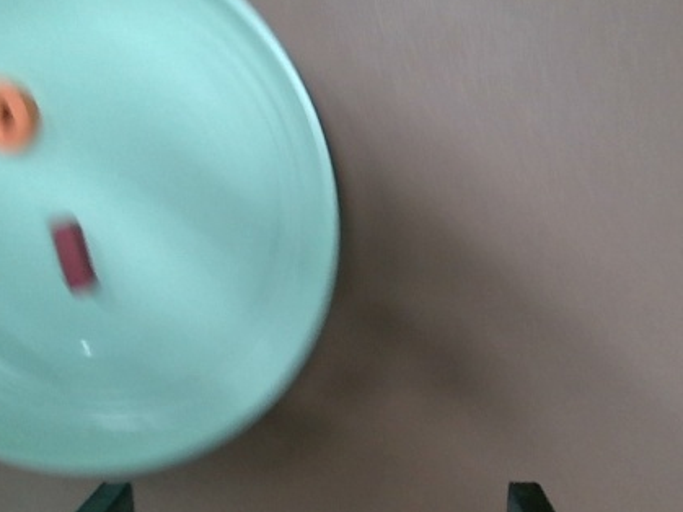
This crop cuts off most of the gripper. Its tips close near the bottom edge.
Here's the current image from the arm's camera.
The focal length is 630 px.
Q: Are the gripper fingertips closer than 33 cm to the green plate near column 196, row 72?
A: Yes.
